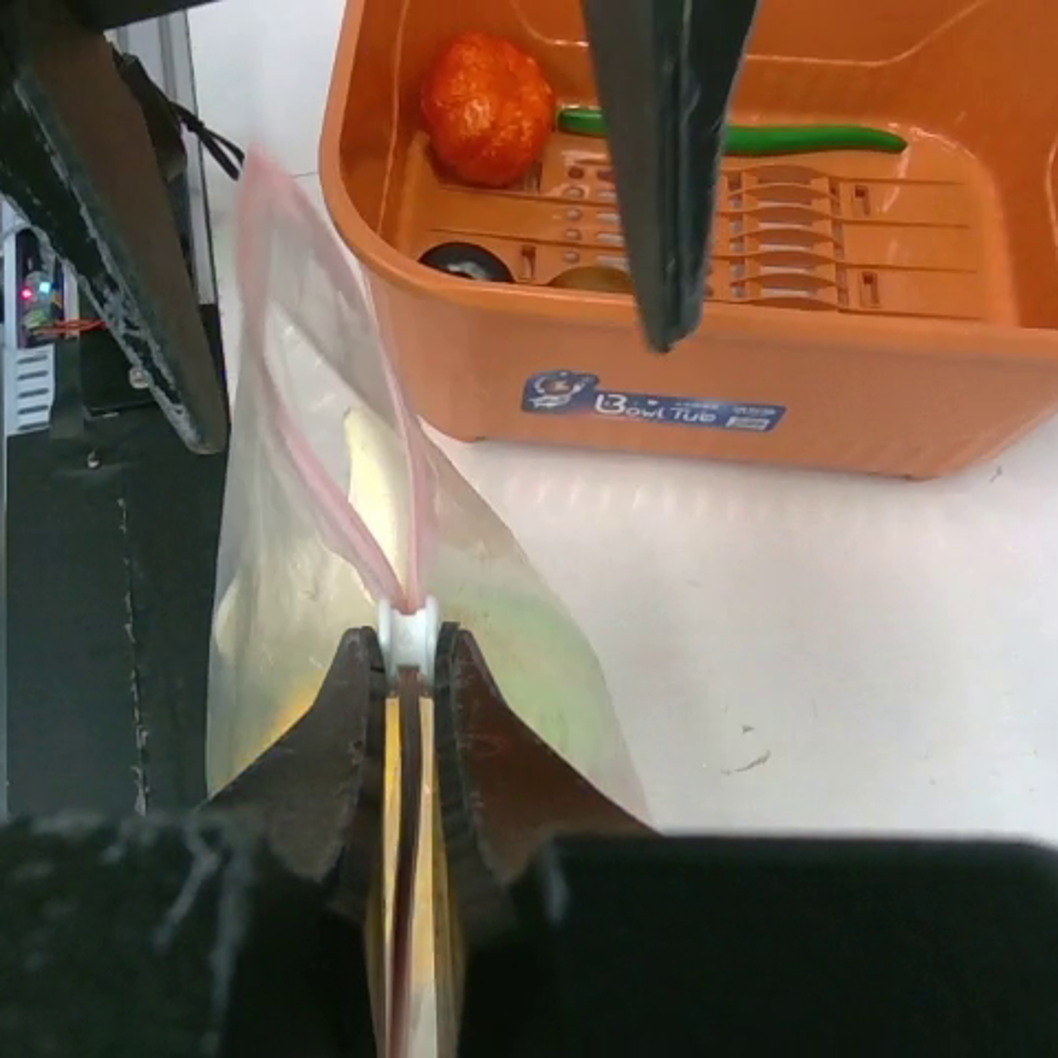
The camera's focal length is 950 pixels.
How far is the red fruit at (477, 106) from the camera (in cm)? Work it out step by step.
Real span ≈ 7.5 cm
Endpoints: (426, 81), (546, 141)
Span in pixels = √((546 - 426)² + (141 - 81)²) = 134 px
Depth = focal length · real span / span in pixels = 950 · 7.5 / 134 = 53.2 cm
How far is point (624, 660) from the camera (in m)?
0.485
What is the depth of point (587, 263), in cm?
55.7
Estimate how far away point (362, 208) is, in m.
0.468
